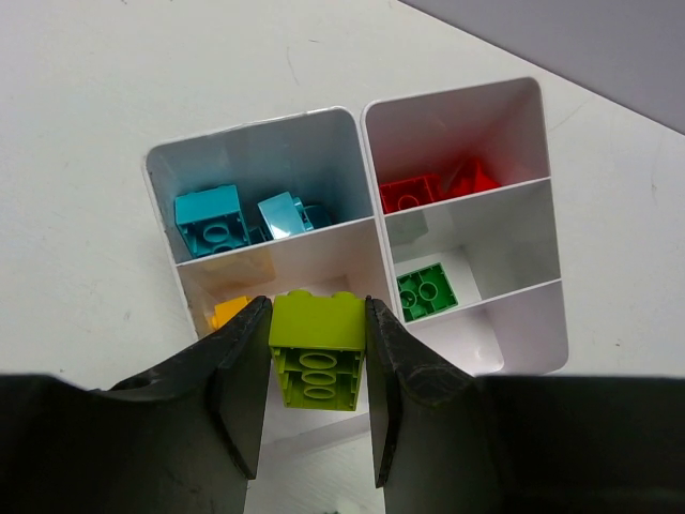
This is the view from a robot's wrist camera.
Operator: is the green brick @ (426, 295) right of the gripper?
Robot: Yep
Operator: If the lime-green plastic brick @ (317, 342) stays put, does the green brick @ (426, 295) need a nudge closer to the camera or farther from the camera to meet it?
Robot: Closer
Operator: The lime-green plastic brick @ (317, 342) is the destination. Which way should the green brick @ (426, 295) be pushed: left or right?
Robot: Left
